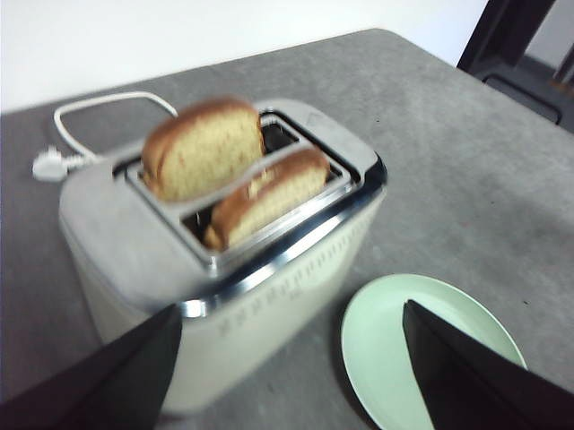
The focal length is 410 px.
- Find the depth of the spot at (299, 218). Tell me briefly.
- The estimated depth of the spot at (299, 218) from the camera is 11.8 inches.
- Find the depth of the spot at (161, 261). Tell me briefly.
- The estimated depth of the spot at (161, 261) from the camera is 10.0 inches.
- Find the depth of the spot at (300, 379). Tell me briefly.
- The estimated depth of the spot at (300, 379) from the camera is 16.0 inches.
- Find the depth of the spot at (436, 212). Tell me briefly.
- The estimated depth of the spot at (436, 212) from the camera is 24.5 inches.
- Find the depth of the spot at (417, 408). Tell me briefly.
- The estimated depth of the spot at (417, 408) from the camera is 15.9 inches.
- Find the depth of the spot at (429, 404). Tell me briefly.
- The estimated depth of the spot at (429, 404) from the camera is 4.2 inches.
